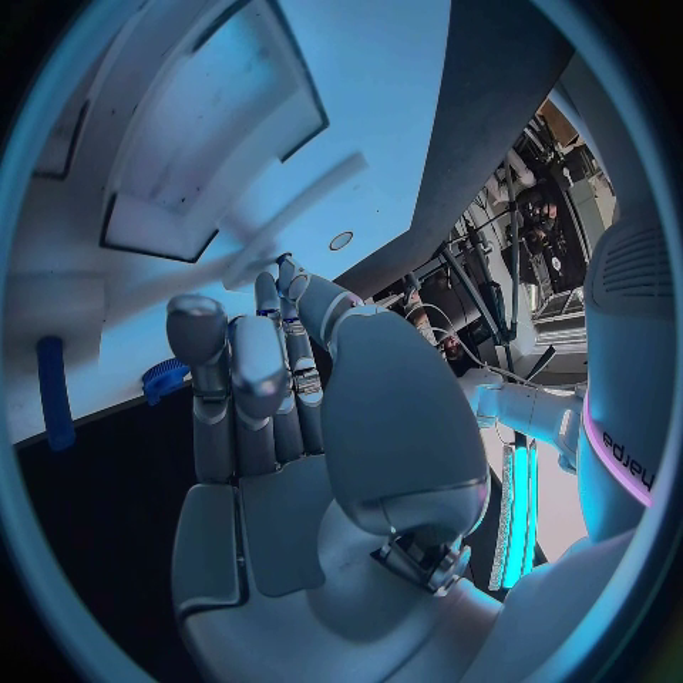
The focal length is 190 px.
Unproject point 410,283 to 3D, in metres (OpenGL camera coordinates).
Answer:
(0.537, 0.334, -1.310)

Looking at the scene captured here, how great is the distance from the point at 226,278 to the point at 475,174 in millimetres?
280

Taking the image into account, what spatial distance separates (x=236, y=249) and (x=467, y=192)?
297 mm

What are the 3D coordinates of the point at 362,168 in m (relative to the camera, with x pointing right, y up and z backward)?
(0.015, 0.081, -0.094)

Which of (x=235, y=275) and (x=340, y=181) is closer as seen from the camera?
(x=340, y=181)

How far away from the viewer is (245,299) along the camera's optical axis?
0.16 meters

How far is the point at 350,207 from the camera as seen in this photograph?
125 millimetres

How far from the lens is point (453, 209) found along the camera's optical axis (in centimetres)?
24.7

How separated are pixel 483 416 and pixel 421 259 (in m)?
0.39

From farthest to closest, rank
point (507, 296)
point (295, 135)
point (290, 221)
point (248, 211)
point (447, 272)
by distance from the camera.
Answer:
point (507, 296), point (447, 272), point (290, 221), point (248, 211), point (295, 135)

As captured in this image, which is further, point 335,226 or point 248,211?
point 335,226

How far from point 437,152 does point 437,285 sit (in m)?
1.44

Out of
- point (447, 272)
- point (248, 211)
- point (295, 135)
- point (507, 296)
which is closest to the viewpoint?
point (295, 135)

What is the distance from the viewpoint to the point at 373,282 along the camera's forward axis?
1.469ft

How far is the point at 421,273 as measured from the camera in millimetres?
1236

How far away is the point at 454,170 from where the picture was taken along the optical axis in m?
0.14

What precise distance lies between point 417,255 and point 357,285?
0.18 m

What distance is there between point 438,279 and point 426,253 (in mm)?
1046

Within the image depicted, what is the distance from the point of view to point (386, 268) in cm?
38.1

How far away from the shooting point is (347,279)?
30.4 cm

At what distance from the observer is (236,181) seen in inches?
2.01

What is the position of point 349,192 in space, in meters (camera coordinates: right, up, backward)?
(0.008, 0.077, -0.110)
